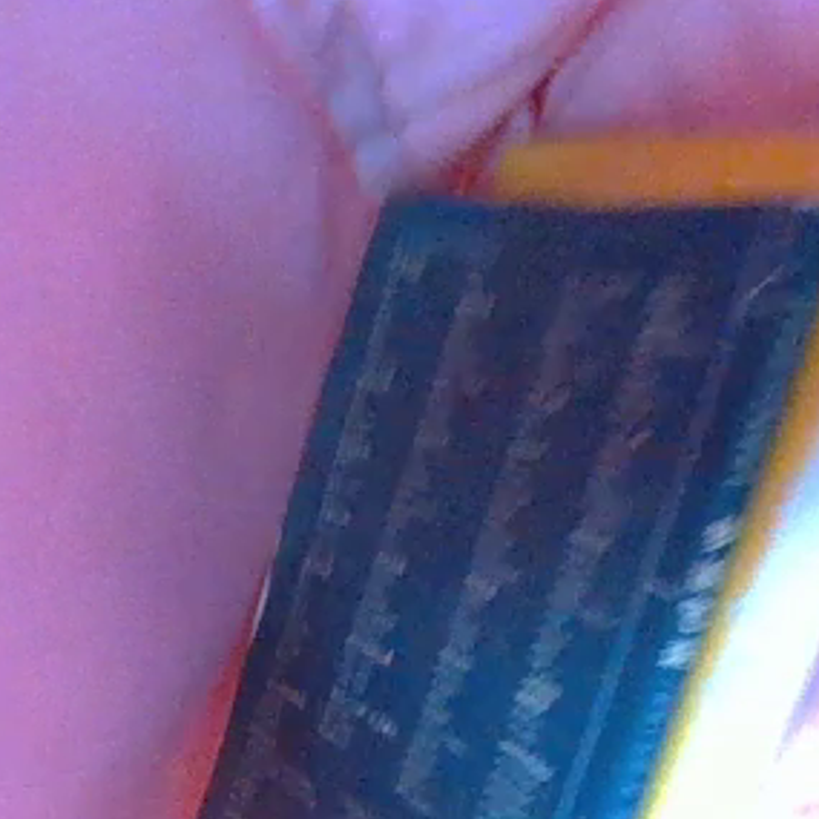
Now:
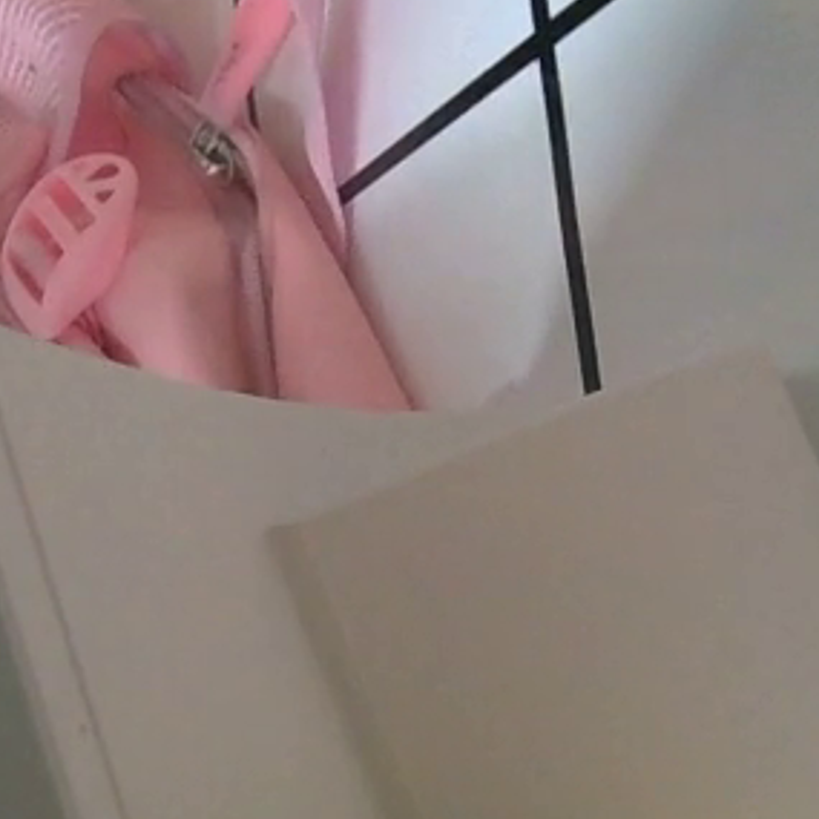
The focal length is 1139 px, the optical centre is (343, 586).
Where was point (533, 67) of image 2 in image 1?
out of view
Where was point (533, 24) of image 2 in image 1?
out of view
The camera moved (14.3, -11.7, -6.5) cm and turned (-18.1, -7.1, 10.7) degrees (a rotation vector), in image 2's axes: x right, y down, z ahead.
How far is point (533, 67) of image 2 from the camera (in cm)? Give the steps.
Match in image 1: out of view, so can't triangulate
Depth ~ 17.5 cm
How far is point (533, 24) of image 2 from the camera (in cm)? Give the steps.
Match in image 1: out of view, so can't triangulate
Depth ~ 17.4 cm
